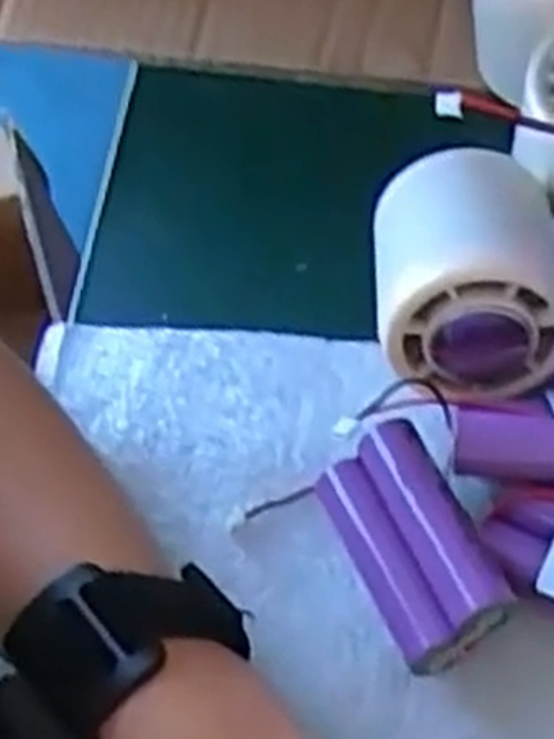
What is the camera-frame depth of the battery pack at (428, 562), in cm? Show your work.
Edges: (358, 442), (472, 646)
Real size parallel to the image plane ≈ 6.6 cm
Apparent size = √((472 - 358)² + (646 - 442)²) = 234 px
Focal length ≈ 1230 px
Depth = focal length × real size / apparent size = 1230 × 6.6 / 234 = 34.7 cm
